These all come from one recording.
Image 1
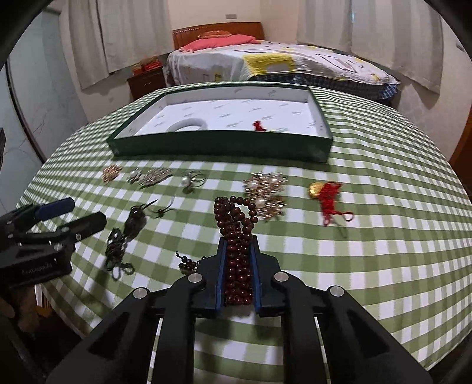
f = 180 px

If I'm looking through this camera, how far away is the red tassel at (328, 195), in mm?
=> About 154 mm.
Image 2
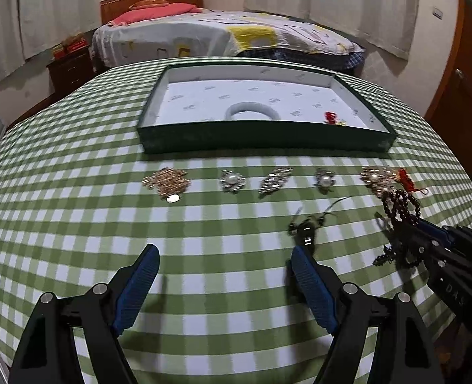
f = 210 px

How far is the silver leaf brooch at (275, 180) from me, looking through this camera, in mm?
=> About 188 mm.
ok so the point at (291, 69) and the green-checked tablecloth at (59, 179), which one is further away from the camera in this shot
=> The point at (291, 69).
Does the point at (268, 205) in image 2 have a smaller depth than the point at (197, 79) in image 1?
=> Yes.
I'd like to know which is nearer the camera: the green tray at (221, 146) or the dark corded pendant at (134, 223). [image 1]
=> The dark corded pendant.
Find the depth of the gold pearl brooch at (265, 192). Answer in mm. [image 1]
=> About 157 mm.
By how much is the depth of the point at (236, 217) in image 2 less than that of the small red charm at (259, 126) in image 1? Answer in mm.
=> 67 mm.
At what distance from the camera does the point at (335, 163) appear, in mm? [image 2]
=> About 213 mm.
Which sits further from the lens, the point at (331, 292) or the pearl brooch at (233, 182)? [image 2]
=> The pearl brooch at (233, 182).
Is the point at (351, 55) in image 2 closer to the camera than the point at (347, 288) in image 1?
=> No.
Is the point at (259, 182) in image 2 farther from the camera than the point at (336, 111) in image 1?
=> No.
